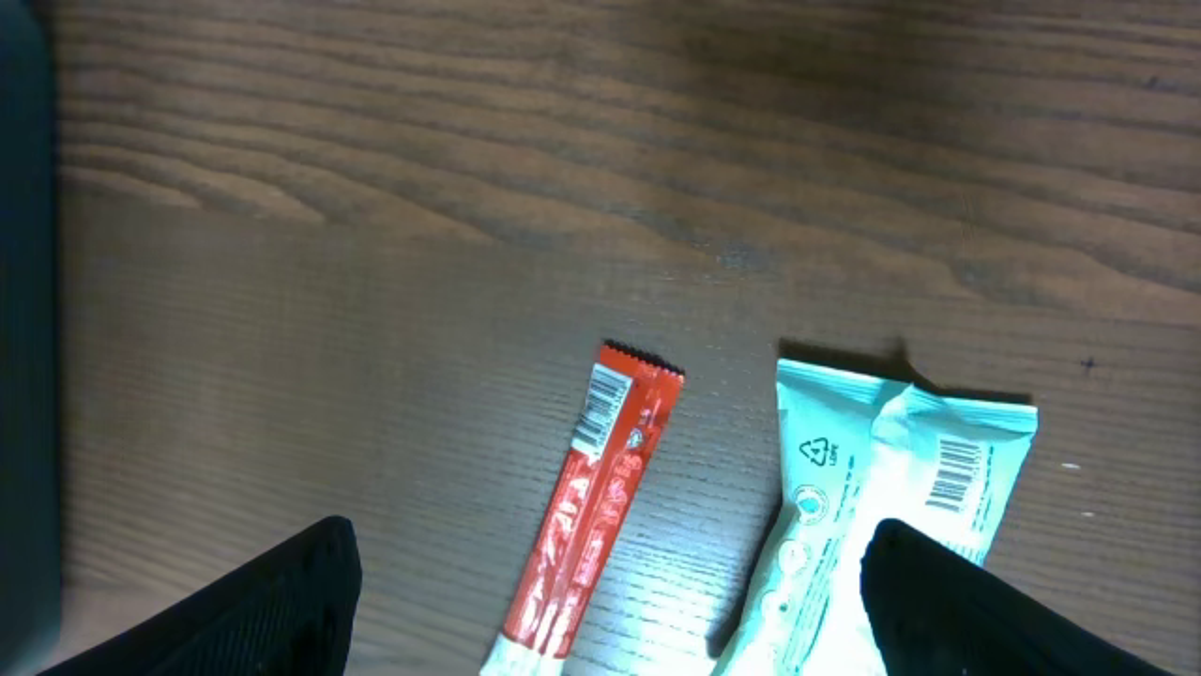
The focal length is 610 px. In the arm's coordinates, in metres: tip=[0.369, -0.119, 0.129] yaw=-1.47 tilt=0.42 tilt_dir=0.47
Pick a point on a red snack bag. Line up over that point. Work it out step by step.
Red snack bag: pixel (635, 384)
Where the gripper would land: (659, 405)
Offset right in the picture ≈ -0.009 m
Offset up in the picture ≈ 0.008 m
Picture right, in the arm's axes = (cos(yaw), sin(yaw)) = (cos(-1.47), sin(-1.47)) = (0.101, -0.995)
Picture up, in the arm's axes = (-sin(yaw), cos(yaw)) = (0.995, 0.101)
Move = offset right · picture right + offset up · picture up = -0.009 · (0.101, -0.995) + 0.008 · (0.995, 0.101) = (0.007, 0.010) m
New position = tip + move = (0.369, -0.119) + (0.007, 0.010) = (0.376, -0.109) m
Length of the move = √(0.007² + 0.010²) = 0.012 m
Already lined up (within 0.02 m)? 0.012 < 0.02, so yes
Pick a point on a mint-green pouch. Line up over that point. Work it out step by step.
Mint-green pouch: pixel (903, 453)
Where the gripper would land: (659, 405)
Offset right in the picture ≈ 0.079 m
Offset up in the picture ≈ -0.009 m
Picture right, in the arm's axes = (cos(yaw), sin(yaw)) = (cos(-1.47), sin(-1.47)) = (0.101, -0.995)
Picture up, in the arm's axes = (-sin(yaw), cos(yaw)) = (0.995, 0.101)
Move = offset right · picture right + offset up · picture up = 0.079 · (0.101, -0.995) + (-0.009) · (0.995, 0.101) = (-0.001, -0.080) m
New position = tip + move = (0.369, -0.119) + (-0.001, -0.080) = (0.368, -0.199) m
Length of the move = √((-0.001)² + (-0.080)²) = 0.080 m
Already lined up (within 0.02 m)? 0.080 ≥ 0.02, so no
